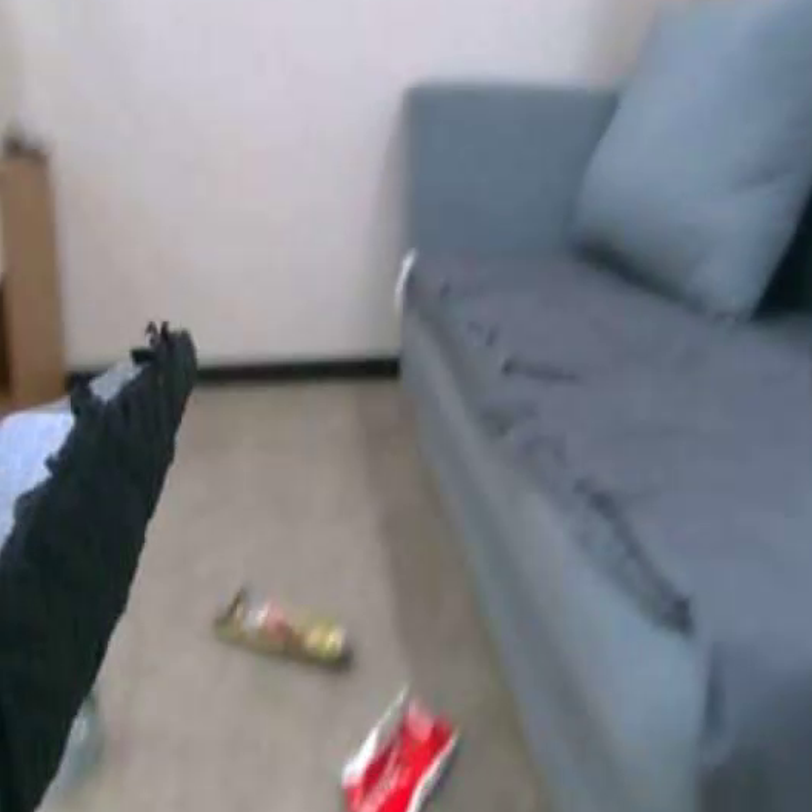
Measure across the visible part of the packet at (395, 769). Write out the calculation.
Real size ~ 9.4 cm
Edge pixels: (358, 749), (432, 789)
Size in the image = sqrt((432 - 358)**2 + (789 - 749)**2) = 84 px
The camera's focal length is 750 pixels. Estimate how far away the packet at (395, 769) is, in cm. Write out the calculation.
Depth = focal length * real size / size in the image = 750 * 9.4 / 84 = 83.9 cm
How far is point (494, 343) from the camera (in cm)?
103.5
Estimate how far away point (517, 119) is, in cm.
174.7
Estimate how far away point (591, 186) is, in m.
1.660
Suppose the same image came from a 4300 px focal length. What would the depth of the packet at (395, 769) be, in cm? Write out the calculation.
Depth = focal length * real size / size in the image = 4300 * 9.4 / 84 = 481.2 cm
